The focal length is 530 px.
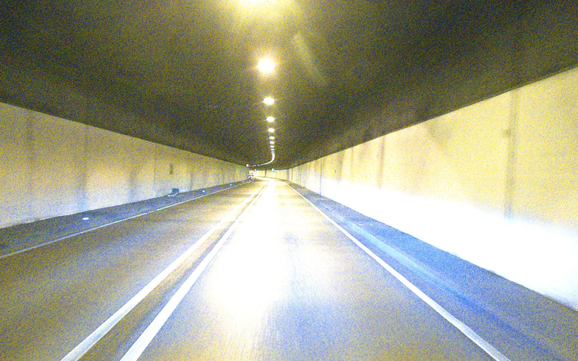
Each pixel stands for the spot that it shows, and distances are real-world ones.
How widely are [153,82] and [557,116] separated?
16878mm

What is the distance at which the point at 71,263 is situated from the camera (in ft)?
29.9

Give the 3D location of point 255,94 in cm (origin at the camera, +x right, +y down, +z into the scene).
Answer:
(-145, -356, 2307)

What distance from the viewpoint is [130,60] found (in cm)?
1667

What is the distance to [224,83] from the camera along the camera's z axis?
66.9ft

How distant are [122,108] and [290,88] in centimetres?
666

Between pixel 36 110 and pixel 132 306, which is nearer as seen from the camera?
pixel 132 306

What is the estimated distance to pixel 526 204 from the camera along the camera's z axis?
23.6 ft

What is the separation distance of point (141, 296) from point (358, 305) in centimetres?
279

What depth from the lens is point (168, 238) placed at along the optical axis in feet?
42.4

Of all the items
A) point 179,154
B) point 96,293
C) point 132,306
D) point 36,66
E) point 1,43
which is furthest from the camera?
point 179,154

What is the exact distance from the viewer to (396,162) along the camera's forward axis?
15.2 m

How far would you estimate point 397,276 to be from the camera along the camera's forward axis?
851 centimetres

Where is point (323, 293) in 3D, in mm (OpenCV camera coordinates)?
(474, 1459, 7255)

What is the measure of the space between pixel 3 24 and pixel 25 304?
7.83 m

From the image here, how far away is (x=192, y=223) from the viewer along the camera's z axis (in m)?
17.0

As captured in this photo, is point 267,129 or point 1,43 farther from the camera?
point 267,129

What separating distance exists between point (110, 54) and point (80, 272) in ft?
30.5

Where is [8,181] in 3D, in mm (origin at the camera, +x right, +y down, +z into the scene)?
(-6466, 17, 12318)

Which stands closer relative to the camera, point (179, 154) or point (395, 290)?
point (395, 290)

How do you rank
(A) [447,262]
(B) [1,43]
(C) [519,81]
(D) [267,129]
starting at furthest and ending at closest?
(D) [267,129]
(B) [1,43]
(A) [447,262]
(C) [519,81]

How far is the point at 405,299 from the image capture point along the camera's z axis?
694cm

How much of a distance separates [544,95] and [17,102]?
11226 mm
